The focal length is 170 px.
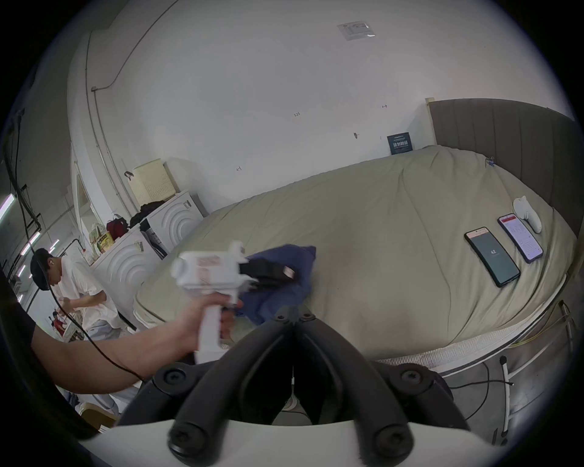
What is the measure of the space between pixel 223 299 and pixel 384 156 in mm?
1307

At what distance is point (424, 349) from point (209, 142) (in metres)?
1.774

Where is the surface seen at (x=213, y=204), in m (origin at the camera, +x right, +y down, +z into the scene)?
(-0.826, -0.308, 1.680)

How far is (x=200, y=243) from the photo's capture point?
93.8 cm

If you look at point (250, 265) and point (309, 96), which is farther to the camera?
point (309, 96)

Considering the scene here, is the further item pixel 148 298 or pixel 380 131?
pixel 380 131

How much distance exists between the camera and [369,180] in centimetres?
71.2

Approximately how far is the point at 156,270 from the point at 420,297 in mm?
1346

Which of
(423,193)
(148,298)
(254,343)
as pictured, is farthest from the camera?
(148,298)

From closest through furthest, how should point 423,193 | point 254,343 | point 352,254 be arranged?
1. point 254,343
2. point 352,254
3. point 423,193

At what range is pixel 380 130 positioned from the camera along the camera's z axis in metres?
0.967

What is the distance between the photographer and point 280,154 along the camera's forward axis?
1247 mm

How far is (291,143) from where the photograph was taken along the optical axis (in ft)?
3.878

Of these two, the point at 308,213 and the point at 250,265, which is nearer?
the point at 250,265

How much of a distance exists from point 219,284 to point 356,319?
24.1cm

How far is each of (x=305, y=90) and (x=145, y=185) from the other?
5.345 feet

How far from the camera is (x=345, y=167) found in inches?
42.39

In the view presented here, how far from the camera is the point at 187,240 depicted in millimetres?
1128

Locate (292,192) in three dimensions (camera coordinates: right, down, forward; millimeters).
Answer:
(2, -249, 1017)

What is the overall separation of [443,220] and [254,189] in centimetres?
139.5

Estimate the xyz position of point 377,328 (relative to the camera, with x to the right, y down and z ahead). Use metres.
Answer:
(0.141, 0.155, 0.234)

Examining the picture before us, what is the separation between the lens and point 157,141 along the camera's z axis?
4.489 feet

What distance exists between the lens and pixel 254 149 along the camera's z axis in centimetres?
126.7
